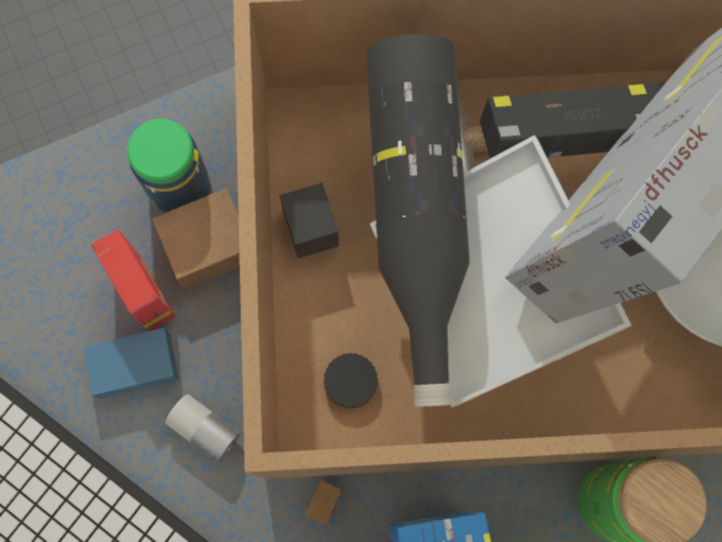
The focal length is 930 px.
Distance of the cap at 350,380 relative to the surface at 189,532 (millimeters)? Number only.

197

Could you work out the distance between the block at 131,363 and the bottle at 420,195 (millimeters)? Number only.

314

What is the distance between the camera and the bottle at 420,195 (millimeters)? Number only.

746

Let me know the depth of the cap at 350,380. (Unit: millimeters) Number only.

864

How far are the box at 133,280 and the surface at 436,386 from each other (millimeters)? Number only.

281

